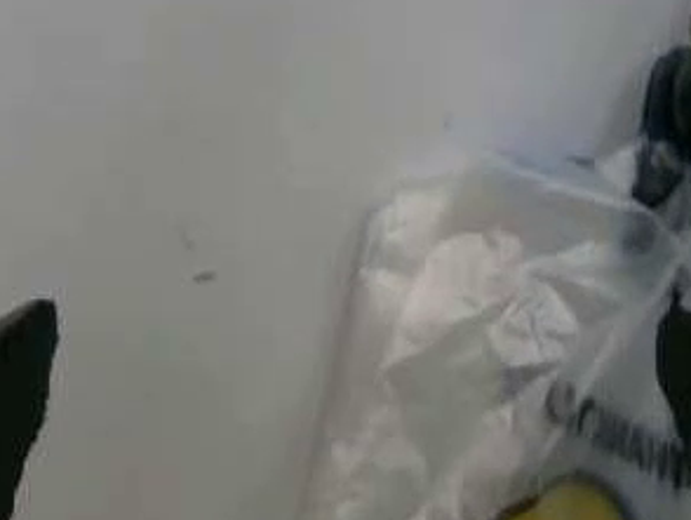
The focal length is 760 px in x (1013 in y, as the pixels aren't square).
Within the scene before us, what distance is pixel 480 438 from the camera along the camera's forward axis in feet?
1.37

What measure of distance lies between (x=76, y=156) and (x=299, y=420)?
0.547 ft

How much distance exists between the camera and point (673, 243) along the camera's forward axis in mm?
438

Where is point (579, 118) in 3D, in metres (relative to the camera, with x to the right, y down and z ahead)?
(0.134, -0.060, 0.456)

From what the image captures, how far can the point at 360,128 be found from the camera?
42.9 cm

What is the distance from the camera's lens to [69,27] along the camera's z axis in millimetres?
388

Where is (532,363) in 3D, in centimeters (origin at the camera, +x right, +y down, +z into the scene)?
(10.0, 4.3, 42.1)

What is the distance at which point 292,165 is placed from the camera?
0.42 m

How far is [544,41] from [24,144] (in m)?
0.29

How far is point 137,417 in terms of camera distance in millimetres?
422

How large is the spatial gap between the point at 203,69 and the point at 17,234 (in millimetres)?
119

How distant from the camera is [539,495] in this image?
1.371ft

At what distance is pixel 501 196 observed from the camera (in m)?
0.44

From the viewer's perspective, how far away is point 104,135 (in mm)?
399

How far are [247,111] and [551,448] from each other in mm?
213

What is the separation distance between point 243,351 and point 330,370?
51 mm

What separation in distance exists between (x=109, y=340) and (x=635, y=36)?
0.33 metres

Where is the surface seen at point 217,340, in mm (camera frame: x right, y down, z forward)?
(-73, 34, 427)
